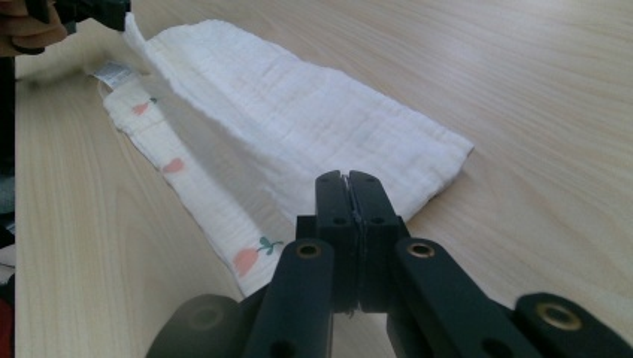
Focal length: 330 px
Camera-to-cloth at (299,112) range? Use a full sentence.
Answer:
The cloth at (299,112) appears at a camera distance of 21.6 cm.
Please estimate how far the cloth at (299,112) lies from the surface at (202,191). Reply in plain English.
Answer:
Straight-line distance, the cloth at (299,112) to the surface at (202,191): 8.1 cm.
the depth at the surface at (609,321)? Use a full sentence.
Answer:
The surface at (609,321) appears at a camera distance of 12.4 cm.
Tell me the distance from the viewpoint to the surface at (176,123). Use a full sentence.
Answer:
The distance between the camera and the surface at (176,123) comes out to 25.7 cm.
Which one's further back, the surface at (193,272) or the surface at (202,191)? Use a full sentence.
Answer:
Of the surface at (193,272) and the surface at (202,191), the more distant from the viewpoint is the surface at (202,191).
Need to know the nearer one: the surface at (351,330) or the surface at (117,234). Use a full sentence.
Answer:
Of the surface at (351,330) and the surface at (117,234), nearest the camera position is the surface at (351,330).
I need to know: is the surface at (590,90) over 47 cm from the camera? Return a boolean.
Answer:
false
How far off is the surface at (609,321) from the surface at (176,123)? Use a full sentence.
Answer:
From the surface at (176,123) to the surface at (609,321) it is 27.8 cm.
